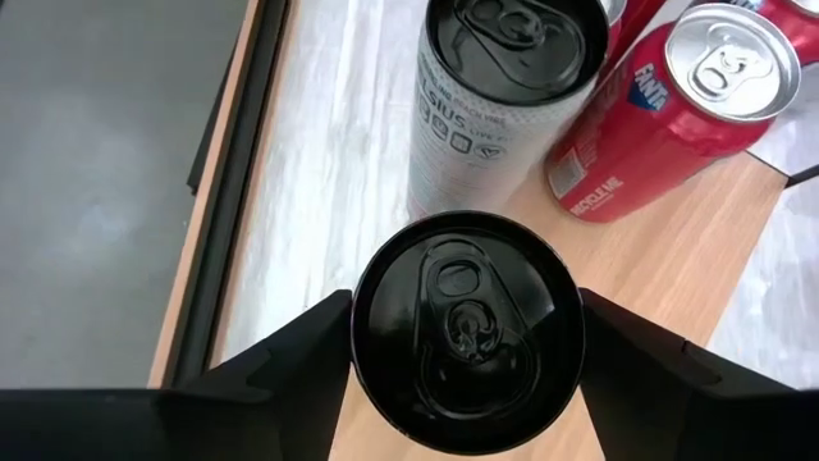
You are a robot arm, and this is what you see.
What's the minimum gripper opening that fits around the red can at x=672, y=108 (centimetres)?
around 5.9 centimetres
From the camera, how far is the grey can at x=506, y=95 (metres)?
around 0.118 metres
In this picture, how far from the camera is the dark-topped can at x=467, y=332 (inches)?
around 3.7 inches
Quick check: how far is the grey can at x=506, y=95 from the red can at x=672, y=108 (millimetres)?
around 93 millimetres
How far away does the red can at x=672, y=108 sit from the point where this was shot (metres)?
around 0.166 metres
